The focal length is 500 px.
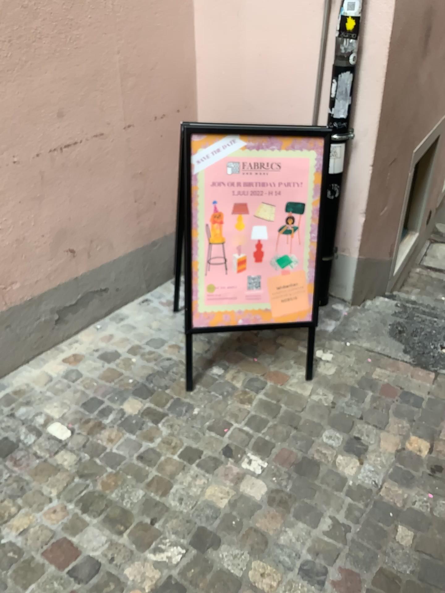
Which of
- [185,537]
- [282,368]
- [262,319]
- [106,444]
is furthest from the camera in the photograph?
[282,368]

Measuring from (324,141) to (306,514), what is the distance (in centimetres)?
166

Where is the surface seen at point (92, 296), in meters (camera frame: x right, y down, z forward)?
(-0.68, 0.03, 2.65)

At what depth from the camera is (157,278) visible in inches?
123

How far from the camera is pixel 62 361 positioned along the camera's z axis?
2389 mm

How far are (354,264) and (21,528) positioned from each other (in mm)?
2299

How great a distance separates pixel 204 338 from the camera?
2.53m

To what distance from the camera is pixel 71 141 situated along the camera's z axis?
223 centimetres

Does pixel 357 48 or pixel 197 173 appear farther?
pixel 357 48

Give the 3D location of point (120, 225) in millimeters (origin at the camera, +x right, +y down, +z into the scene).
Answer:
(-540, -350, 2672)

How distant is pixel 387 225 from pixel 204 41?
1579 millimetres

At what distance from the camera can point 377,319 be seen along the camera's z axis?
9.80ft

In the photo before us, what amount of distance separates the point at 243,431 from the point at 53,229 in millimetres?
1231

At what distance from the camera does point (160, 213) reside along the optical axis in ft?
9.63

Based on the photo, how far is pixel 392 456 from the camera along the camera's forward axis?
2.00 m

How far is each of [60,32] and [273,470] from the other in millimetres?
1921

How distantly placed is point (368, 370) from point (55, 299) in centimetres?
159

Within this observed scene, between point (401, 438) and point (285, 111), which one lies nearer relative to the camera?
point (401, 438)

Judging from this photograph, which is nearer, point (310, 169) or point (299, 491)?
point (299, 491)

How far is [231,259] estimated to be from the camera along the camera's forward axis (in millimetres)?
2199

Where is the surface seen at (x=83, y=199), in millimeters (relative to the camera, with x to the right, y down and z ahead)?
(-658, -433, 2381)

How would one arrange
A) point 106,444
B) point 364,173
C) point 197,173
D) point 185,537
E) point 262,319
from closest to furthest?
point 185,537 → point 106,444 → point 197,173 → point 262,319 → point 364,173

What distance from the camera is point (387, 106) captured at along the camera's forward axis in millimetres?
2529
